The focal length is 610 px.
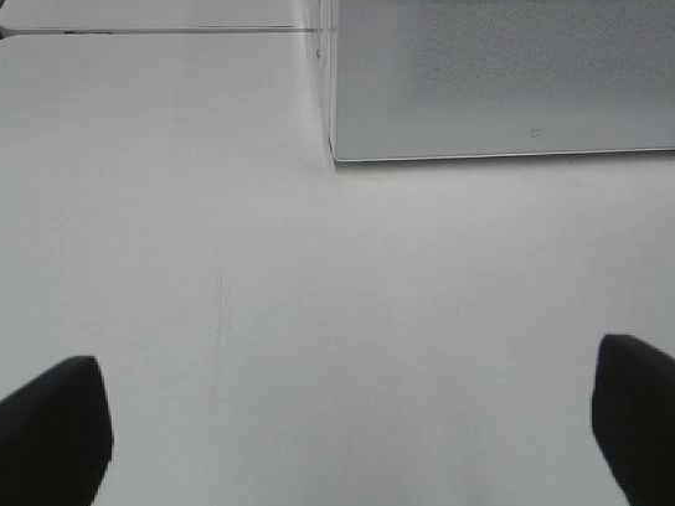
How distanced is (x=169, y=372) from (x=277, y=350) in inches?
2.80

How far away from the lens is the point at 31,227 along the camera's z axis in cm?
49.3

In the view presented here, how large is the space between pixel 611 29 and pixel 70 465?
1.567 feet

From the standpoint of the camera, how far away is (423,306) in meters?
0.445

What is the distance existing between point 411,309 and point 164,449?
188 mm

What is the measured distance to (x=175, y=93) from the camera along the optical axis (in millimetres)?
615

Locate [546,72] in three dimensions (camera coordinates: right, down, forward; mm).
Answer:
(166, -143, 480)

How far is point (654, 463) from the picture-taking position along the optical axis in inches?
3.99

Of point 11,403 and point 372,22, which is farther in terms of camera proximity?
point 372,22

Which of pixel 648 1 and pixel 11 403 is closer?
pixel 11 403

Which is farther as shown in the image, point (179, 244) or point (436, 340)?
point (179, 244)

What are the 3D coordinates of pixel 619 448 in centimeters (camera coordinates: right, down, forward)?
(5.2, 3.6, 11.3)

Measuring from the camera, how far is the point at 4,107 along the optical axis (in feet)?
1.957

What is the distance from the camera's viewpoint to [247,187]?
526mm

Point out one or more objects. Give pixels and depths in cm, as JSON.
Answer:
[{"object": "worktop", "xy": [333, 279], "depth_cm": 46.1}]

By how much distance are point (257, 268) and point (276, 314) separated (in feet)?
0.150

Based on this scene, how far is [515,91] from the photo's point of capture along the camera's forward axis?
0.491 meters

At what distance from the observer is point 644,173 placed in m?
0.543
